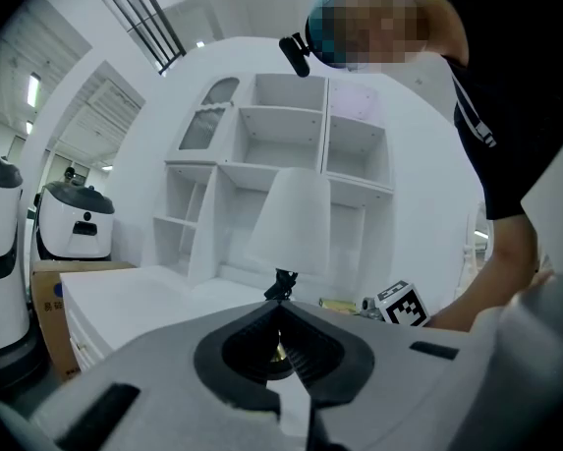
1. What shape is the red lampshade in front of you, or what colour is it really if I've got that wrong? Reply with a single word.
White
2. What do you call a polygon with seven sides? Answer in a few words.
A heptagon.
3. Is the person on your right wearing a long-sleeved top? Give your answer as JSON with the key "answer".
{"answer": "no"}
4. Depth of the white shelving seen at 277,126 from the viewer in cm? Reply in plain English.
The depth is 66.1 centimetres.
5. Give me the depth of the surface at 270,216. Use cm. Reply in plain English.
Around 22.9 centimetres.
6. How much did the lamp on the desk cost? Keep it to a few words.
Can't tell from the photo.
